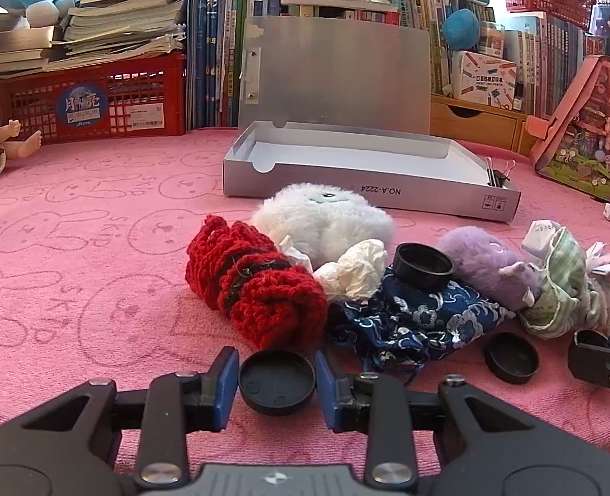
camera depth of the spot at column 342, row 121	632mm.
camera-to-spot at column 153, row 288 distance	233mm.
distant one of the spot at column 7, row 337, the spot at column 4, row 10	The spot at column 4, row 10.
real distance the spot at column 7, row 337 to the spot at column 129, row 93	532mm.
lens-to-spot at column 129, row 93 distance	583mm.
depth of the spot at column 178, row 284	240mm.
